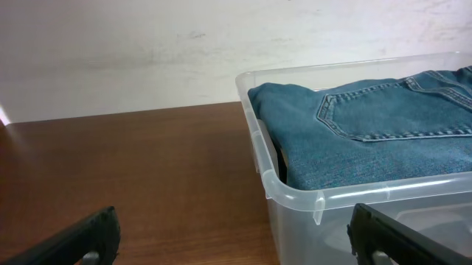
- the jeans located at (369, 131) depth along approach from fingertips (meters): 0.15
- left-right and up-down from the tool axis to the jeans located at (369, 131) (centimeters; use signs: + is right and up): +14, -4
